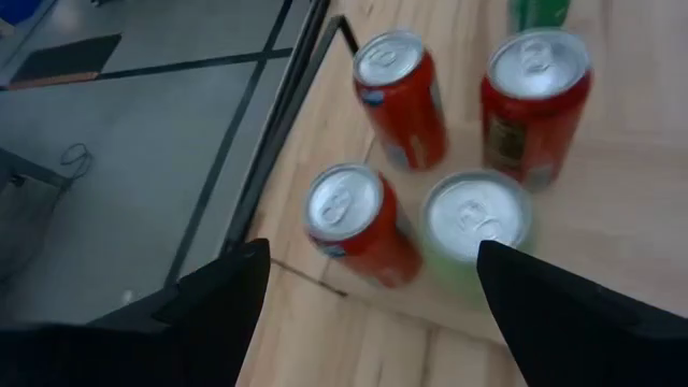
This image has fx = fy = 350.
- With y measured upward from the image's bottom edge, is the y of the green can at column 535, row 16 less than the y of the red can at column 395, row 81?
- no
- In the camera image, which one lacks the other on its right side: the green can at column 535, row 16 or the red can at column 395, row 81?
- the green can
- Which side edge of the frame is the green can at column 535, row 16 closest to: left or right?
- right
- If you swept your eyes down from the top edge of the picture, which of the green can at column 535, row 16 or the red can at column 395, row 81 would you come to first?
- the green can
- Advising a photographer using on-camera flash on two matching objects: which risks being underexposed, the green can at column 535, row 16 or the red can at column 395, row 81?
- the green can
